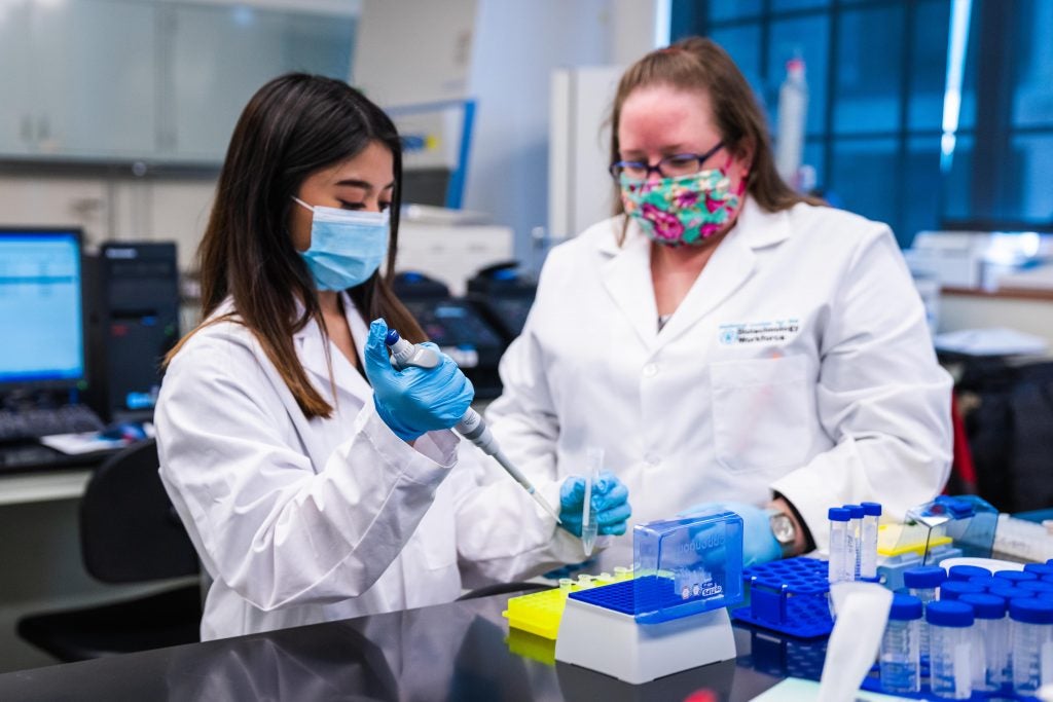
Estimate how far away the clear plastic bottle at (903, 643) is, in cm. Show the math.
Opposite edges: (902, 593), (899, 693)
Actual span ≈ 7.8 cm
Span in the image = √((902 - 899)² + (693 - 593)²) = 100 px
Focal length ≈ 1140 px
Distance = focal length · actual span / span in the image = 1140 · 7.8 / 100 = 88.9 cm
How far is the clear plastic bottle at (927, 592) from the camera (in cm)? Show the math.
Opposite edges: (906, 569), (927, 658)
Actual span ≈ 7.7 cm
Span in the image = √((927 - 906)² + (658 - 569)²) = 91 px
Distance = focal length · actual span / span in the image = 1140 · 7.7 / 91 = 96.5 cm
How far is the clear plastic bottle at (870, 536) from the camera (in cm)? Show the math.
Opposite edges: (871, 502), (868, 579)
Actual span ≈ 7.4 cm
Span in the image = √((871 - 868)² + (579 - 502)²) = 77 px
Distance = focal length · actual span / span in the image = 1140 · 7.4 / 77 = 109.6 cm
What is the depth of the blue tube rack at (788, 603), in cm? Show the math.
Opposite edges: (731, 615), (832, 615)
Actual span ≈ 9.7 cm
Span in the image = 832 - 731 = 101 px
Distance = focal length · actual span / span in the image = 1140 · 9.7 / 101 = 109.5 cm
